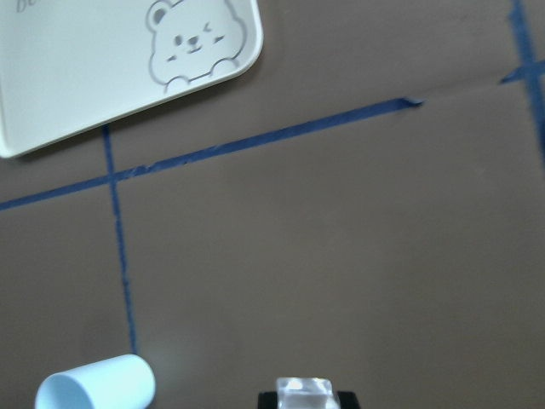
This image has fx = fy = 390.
- I need the actual distance from point (321,294) to point (263,206), not the on-screen one. Report lengths in centimeters.
- ~9.2 cm
- Which is nearer to the camera, would you say: point (101,181) or point (266,132)?
- point (266,132)
- Depth of point (263,206) from the viewer? Report lengths in centimeters.
- ~35.6 cm
- Now find how far point (266,132) is from point (415,194). Report lengths in centimeters.
- ~13.9 cm
- Checking: how far is point (321,294) from my camera right now? Report lengths in centimeters.
- ~33.4 cm
- need distance point (203,170) to point (101,181)
Report lengths in centimeters.
- ~13.1 cm
- What's the camera's distance to point (203,170)? Report lengths in centimeters.
- ~38.2 cm
